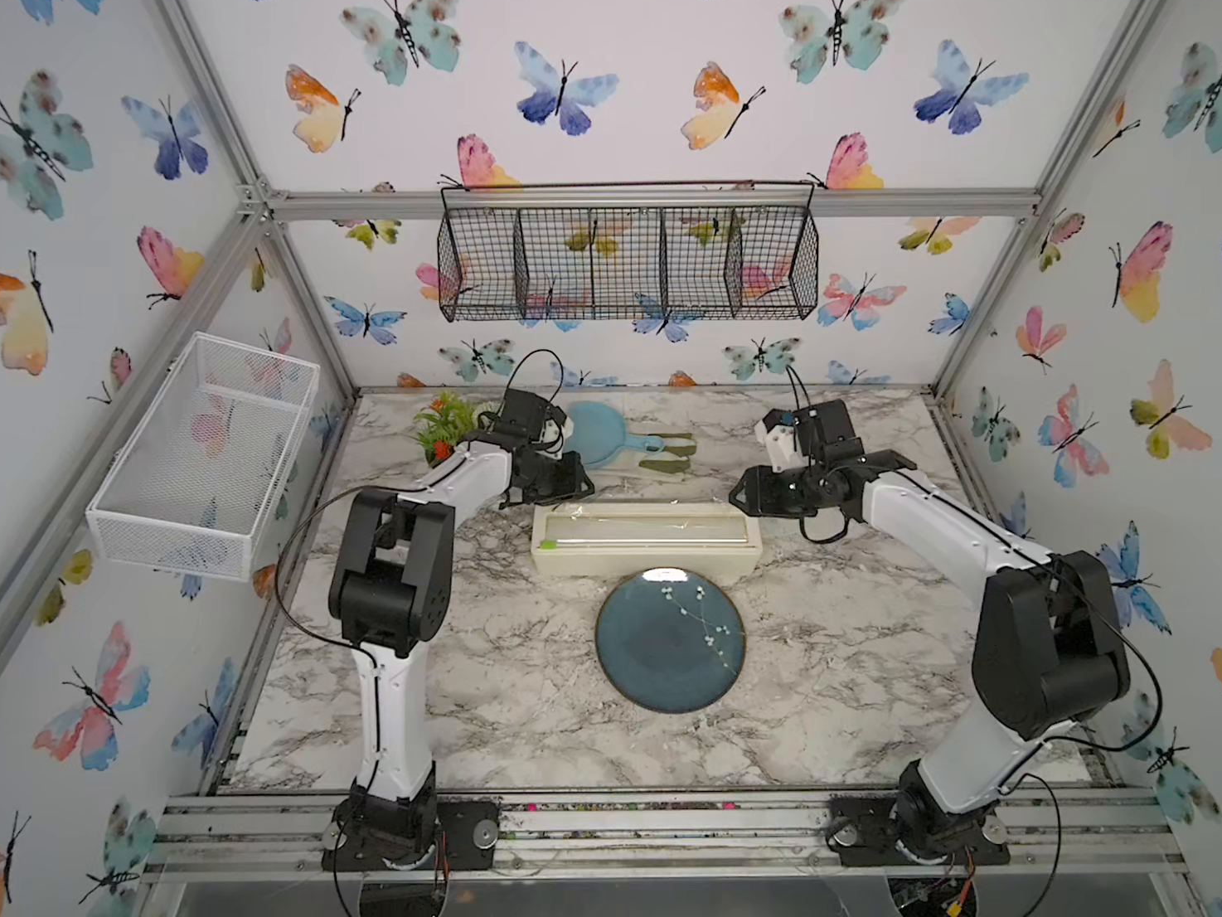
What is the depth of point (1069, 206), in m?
0.93
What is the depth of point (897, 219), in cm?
100.0
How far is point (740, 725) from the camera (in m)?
0.84
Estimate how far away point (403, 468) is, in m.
1.11
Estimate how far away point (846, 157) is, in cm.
92.4
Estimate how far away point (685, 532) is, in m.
0.94
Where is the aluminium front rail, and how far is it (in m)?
(1130, 833), 0.762 m
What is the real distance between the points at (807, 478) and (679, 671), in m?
0.32
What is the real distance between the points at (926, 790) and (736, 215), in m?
0.78
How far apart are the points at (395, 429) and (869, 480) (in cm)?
85.7
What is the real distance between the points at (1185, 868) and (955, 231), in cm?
89.9
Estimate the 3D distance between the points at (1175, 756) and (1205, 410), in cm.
41.8
